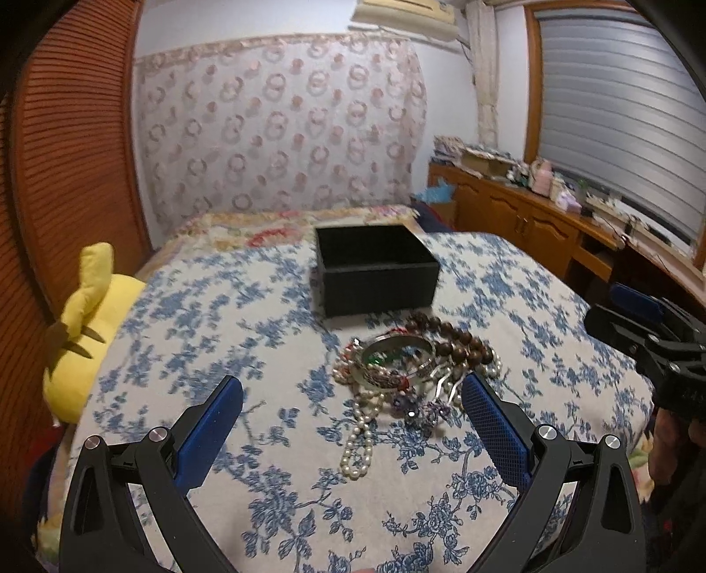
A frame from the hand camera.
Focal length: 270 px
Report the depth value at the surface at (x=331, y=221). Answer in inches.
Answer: 52.1 inches
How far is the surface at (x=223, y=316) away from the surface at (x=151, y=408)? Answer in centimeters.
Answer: 13.9 centimeters
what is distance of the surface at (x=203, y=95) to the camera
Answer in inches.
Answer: 52.8 inches
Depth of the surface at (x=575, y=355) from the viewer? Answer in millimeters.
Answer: 239 millimeters
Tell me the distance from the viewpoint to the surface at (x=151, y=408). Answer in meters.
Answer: 0.178 meters
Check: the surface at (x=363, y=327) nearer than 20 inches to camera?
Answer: Yes
